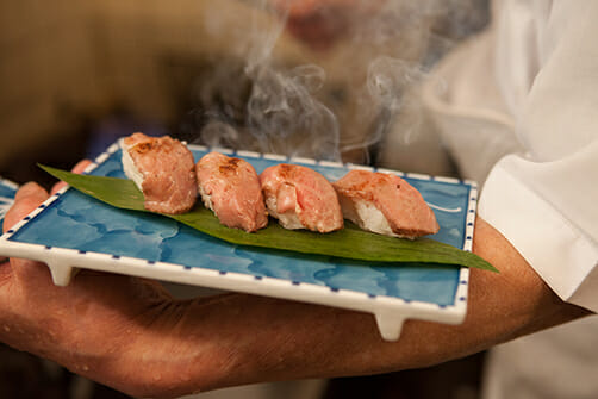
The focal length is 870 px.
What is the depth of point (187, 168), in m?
0.479
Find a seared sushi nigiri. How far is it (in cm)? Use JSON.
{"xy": [385, 205], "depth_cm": 45.0}
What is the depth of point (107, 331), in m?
0.457
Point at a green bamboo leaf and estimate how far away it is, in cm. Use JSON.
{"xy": [282, 237], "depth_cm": 44.2}
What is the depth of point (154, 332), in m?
0.461
